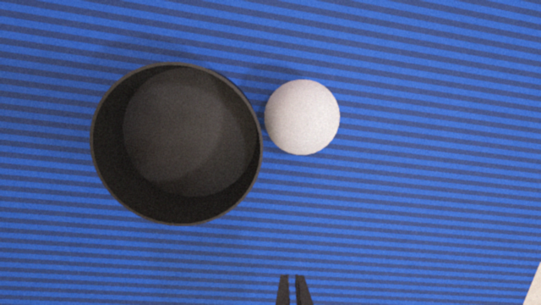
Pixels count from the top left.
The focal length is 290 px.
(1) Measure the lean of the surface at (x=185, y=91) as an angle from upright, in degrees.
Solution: Approx. 90°
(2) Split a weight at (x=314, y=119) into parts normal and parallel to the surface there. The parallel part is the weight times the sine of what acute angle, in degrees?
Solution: Approx. 8°
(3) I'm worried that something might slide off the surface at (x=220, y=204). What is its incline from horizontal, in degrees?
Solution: Approx. 90°
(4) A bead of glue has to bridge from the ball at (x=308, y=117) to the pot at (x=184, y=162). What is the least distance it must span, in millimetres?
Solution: Approx. 5 millimetres
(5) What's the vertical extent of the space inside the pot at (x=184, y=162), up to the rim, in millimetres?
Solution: Approx. 49 millimetres
